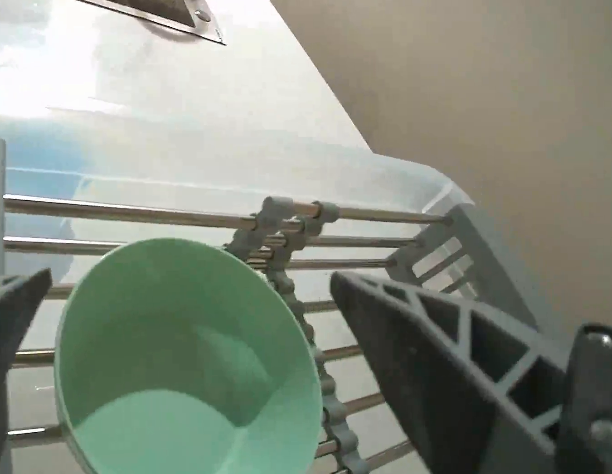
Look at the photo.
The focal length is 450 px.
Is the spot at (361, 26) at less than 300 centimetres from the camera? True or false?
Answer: True
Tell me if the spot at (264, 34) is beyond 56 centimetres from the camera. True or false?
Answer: True
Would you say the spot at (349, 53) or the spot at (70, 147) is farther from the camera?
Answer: The spot at (349, 53)
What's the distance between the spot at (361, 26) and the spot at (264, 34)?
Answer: Approx. 33.9 centimetres
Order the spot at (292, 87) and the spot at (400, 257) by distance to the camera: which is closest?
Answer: The spot at (400, 257)
